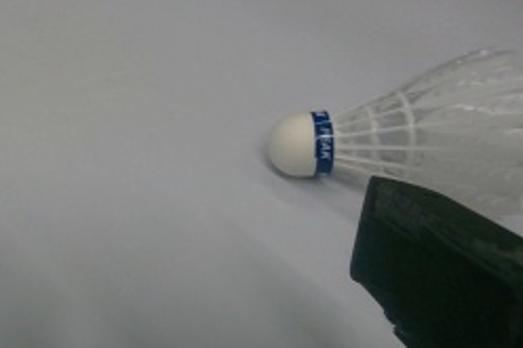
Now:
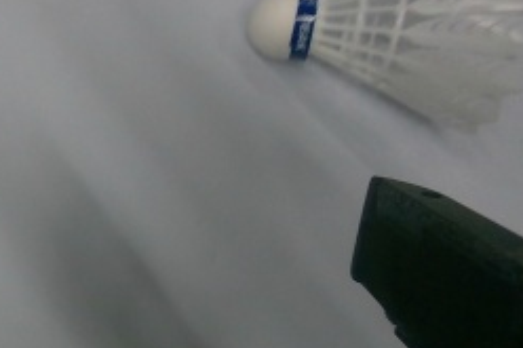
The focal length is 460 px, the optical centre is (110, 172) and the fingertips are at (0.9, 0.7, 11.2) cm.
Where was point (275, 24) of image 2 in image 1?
[294, 144]
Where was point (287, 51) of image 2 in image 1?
[313, 163]
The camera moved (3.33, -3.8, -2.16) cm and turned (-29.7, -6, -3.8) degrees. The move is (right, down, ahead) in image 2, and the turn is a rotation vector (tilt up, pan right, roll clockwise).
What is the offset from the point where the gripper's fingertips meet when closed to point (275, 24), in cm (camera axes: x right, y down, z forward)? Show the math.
Same point in image 1: (294, 144)
Lens distortion: small
With the camera's turn undone = (294, 144) rotated by (29.7, 6, 3.8) degrees = (407, -120)
Shift in y = -120 - 24 = -144 px
Pixels from centre = -120 - 172 = -292 px
Depth = (focal length × move down - pixels from centre × move ahead) / shift = (460 × (-3.8) - (-292) × (-2.16)) / (-144) = (-1748 - 630.72) / (-144) = -2378.72 / (-144) = 16.5 cm
Right of the camera = (x - centre x) × depth / focal length = (275 - 110) × 16.5 / 460 = 5.9 cm
Down from the camera = (y - centre y) × depth / focal length = (24 - 172) × 16.5 / 460 = -5.3 cm
From the fingertips = (right, down, depth) - fingertips = (5.9, -5.3, 16.5) - (0.9, 0.7, 11.2) = (5.0, -6.0, 5.3) cm
Between the fingers? no
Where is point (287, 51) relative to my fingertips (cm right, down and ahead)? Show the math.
Same point in image 1: (313, 163)
Lens distortion: small
With the camera's turn undone = (313, 163) rotated by (29.7, 6, 3.8) degrees = (423, -92)
Shift in y = -92 - 51 = -143 px
Pixels from centre = -92 - 172 = -264 px
Depth = (focal length × move down - pixels from centre × move ahead) / shift = (460 × (-3.8) - (-264) × (-2.16)) / (-143) = (-1748 - 570.24) / (-143) = -2318.24 / (-143) = 16.2 cm
Right of the camera = (x - centre x) × depth / focal length = (287 - 110) × 16.2 / 460 = 6.2 cm
Down from the camera = (y - centre y) × depth / focal length = (51 - 172) × 16.2 / 460 = -4.3 cm
From the fingertips = (right, down, depth) - fingertips = (6.2, -4.3, 16.2) - (0.9, 0.7, 11.2) = (5.3, -5.0, 5.0) cm
Between the fingers? no
